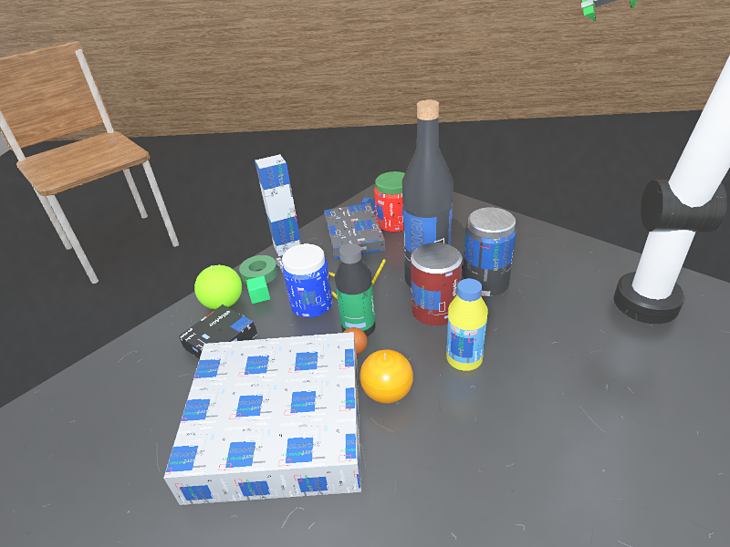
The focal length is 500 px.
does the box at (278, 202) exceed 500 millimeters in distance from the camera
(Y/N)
Y
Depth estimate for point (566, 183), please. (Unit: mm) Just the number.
2555
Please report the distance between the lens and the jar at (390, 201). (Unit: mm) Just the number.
929
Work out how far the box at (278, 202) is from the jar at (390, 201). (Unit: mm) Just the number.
205
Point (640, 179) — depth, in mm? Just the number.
2537
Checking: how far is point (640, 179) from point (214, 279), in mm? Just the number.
2444
